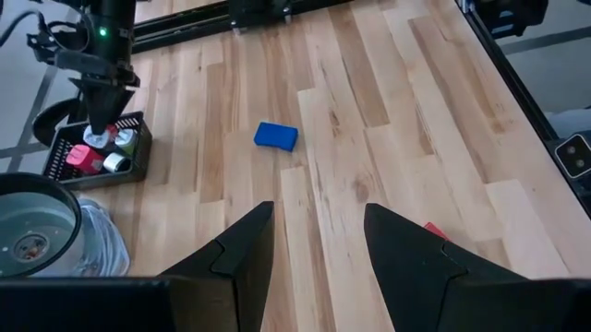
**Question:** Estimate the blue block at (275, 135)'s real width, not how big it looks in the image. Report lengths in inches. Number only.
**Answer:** 1.4

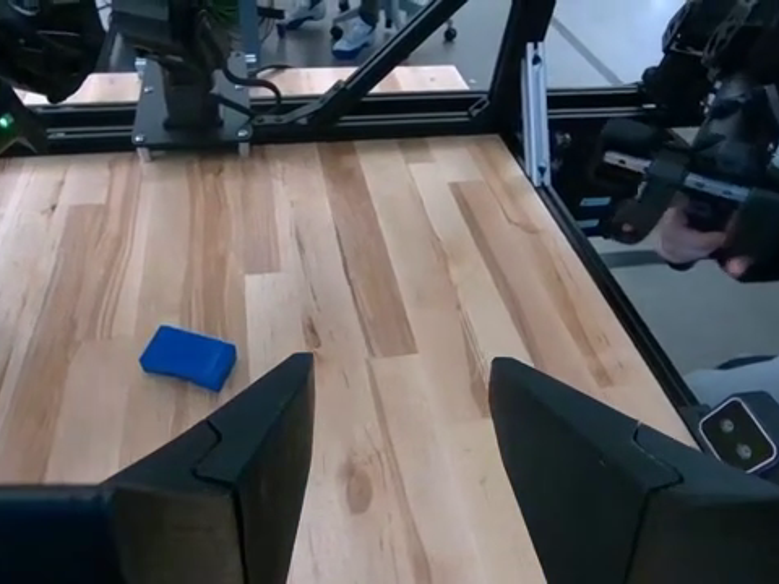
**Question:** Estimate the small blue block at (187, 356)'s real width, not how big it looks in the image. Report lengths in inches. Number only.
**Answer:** 1.4

